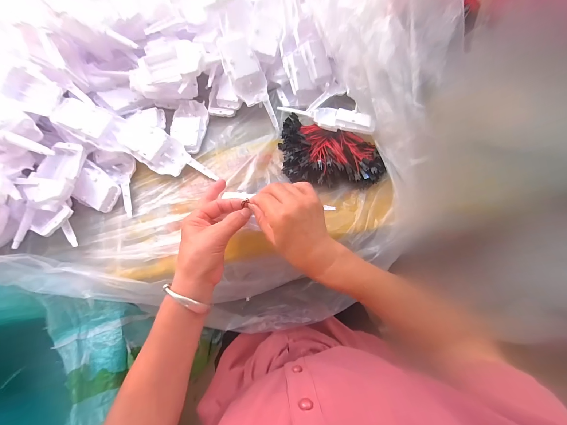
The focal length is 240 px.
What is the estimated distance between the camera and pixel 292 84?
0.42 meters

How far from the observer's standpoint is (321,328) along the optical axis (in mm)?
432

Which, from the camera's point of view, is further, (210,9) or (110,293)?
(210,9)

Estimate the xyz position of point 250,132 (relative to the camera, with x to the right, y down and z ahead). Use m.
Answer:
(-0.061, -0.148, 0.449)

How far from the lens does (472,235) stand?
1.17 metres

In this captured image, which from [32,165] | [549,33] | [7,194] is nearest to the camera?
[7,194]

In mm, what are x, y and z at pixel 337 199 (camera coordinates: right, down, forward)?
(88, -21, 396)

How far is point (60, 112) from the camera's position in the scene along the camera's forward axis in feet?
1.20

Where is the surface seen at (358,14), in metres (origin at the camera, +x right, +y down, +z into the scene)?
(0.106, -0.280, 0.340)

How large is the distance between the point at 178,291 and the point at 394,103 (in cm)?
37.6

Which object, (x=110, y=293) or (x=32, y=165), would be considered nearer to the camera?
(x=110, y=293)

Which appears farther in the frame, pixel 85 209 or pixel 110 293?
pixel 85 209

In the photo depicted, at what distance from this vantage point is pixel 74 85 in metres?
0.39

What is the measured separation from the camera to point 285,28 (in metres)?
0.40

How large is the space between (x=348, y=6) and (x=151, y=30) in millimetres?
324

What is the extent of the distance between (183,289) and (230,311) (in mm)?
204

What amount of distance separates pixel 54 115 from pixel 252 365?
1.606ft

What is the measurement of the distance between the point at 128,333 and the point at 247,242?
213 mm

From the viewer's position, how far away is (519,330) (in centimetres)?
114.7

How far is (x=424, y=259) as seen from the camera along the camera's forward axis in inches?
58.98

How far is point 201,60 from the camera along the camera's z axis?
1.300 ft

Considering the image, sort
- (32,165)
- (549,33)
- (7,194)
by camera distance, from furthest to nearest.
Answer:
(549,33) > (32,165) > (7,194)

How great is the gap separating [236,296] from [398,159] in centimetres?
34.1
